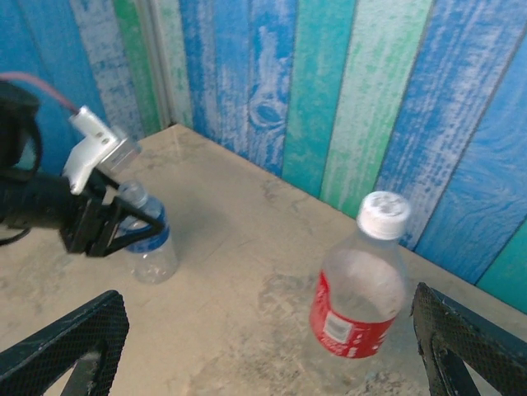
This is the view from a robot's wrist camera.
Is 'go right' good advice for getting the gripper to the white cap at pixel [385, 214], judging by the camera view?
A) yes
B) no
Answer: A
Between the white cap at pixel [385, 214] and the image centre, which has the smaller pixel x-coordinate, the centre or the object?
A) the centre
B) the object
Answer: A
